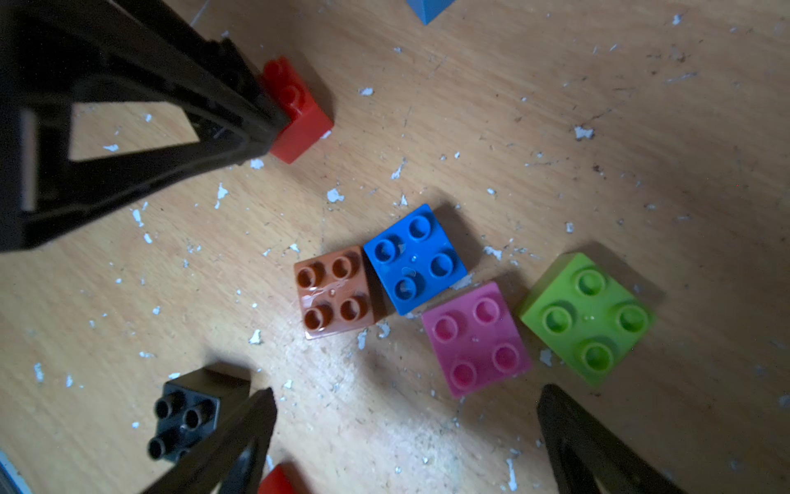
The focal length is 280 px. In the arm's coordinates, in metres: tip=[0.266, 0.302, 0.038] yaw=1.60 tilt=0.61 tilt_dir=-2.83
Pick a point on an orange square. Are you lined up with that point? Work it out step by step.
Orange square: pixel (333, 293)
Where the gripper would land, going straight down: (413, 373)
Gap right in the image: about -0.032 m
Gap up in the image: about 0.034 m
Image right, in the arm's axes = (cos(yaw), sin(yaw)) = (cos(1.60), sin(1.60)) = (-0.029, 1.000)
Image up, in the arm's axes = (-sin(yaw), cos(yaw)) = (-1.000, -0.029)
Move = gap right * image right + gap up * image up = -0.032 * (-0.029, 1.000) + 0.034 * (-1.000, -0.029) = (-0.033, -0.033) m
Target = tip + move = (0.266, 0.302) + (-0.033, -0.033) = (0.233, 0.269) m
Length of the move = sqrt((-0.033)^2 + (-0.033)^2) = 0.047 m
Lined up (within 0.02 m)? 0.047 >= 0.02, so no
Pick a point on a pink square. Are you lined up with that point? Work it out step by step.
Pink square: pixel (474, 337)
Where the gripper would land, going straight down: (413, 373)
Gap right in the image: about 0.026 m
Gap up in the image: about 0.019 m
Image right, in the arm's axes = (cos(yaw), sin(yaw)) = (cos(1.60), sin(1.60)) = (-0.029, 1.000)
Image up, in the arm's axes = (-sin(yaw), cos(yaw)) = (-1.000, -0.029)
Move = gap right * image right + gap up * image up = 0.026 * (-0.029, 1.000) + 0.019 * (-1.000, -0.029) = (-0.020, 0.025) m
Target = tip + move = (0.266, 0.302) + (-0.020, 0.025) = (0.246, 0.327) m
Length of the move = sqrt((-0.020)^2 + 0.025^2) = 0.032 m
Lined up (within 0.02 m)? 0.032 >= 0.02, so no
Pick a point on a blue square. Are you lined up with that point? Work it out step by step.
Blue square: pixel (414, 259)
Where the gripper would land, going straight down: (413, 373)
Gap right in the image: about 0.002 m
Gap up in the image: about 0.047 m
Image right, in the arm's axes = (cos(yaw), sin(yaw)) = (cos(1.60), sin(1.60)) = (-0.029, 1.000)
Image up, in the arm's axes = (-sin(yaw), cos(yaw)) = (-1.000, -0.029)
Move = gap right * image right + gap up * image up = 0.002 * (-0.029, 1.000) + 0.047 * (-1.000, -0.029) = (-0.047, 0.001) m
Target = tip + move = (0.266, 0.302) + (-0.047, 0.001) = (0.219, 0.303) m
Length of the move = sqrt((-0.047)^2 + 0.001^2) = 0.047 m
Lined up (within 0.02 m)? 0.047 >= 0.02, so no
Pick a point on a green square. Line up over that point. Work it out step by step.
Green square: pixel (587, 318)
Where the gripper would land, going straight down: (413, 373)
Gap right in the image: about 0.064 m
Gap up in the image: about 0.027 m
Image right, in the arm's axes = (cos(yaw), sin(yaw)) = (cos(1.60), sin(1.60)) = (-0.029, 1.000)
Image up, in the arm's axes = (-sin(yaw), cos(yaw)) = (-1.000, -0.029)
Move = gap right * image right + gap up * image up = 0.064 * (-0.029, 1.000) + 0.027 * (-1.000, -0.029) = (-0.029, 0.063) m
Target = tip + move = (0.266, 0.302) + (-0.029, 0.063) = (0.237, 0.365) m
Length of the move = sqrt((-0.029)^2 + 0.063^2) = 0.069 m
Lined up to begin with (within 0.02 m)? 0.069 >= 0.02, so no
